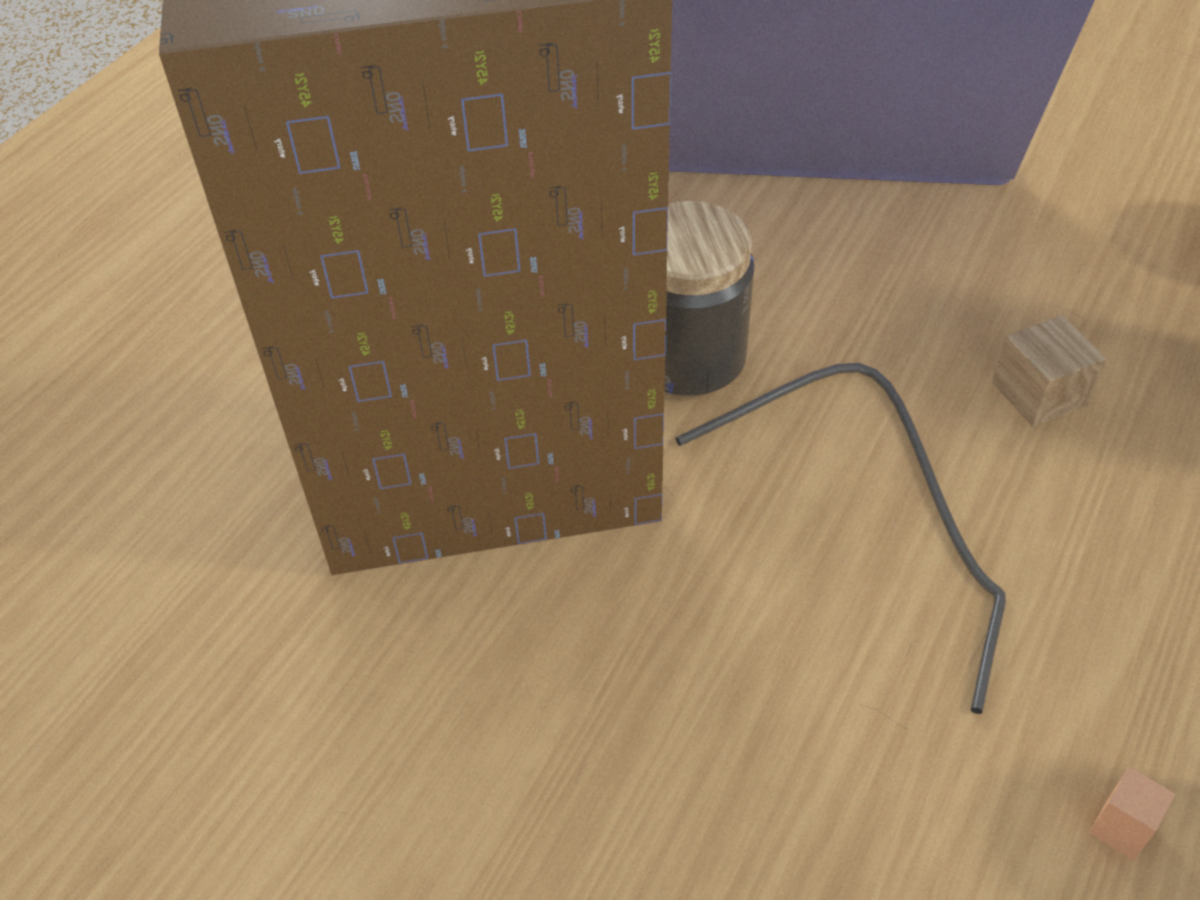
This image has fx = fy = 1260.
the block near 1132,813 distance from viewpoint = 53.8 cm
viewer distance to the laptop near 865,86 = 77.2 cm
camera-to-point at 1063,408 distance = 71.9 cm
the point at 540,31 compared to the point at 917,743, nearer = the point at 540,31
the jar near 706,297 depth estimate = 68.0 cm
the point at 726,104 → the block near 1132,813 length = 48.0 cm
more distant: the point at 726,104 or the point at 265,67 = the point at 726,104
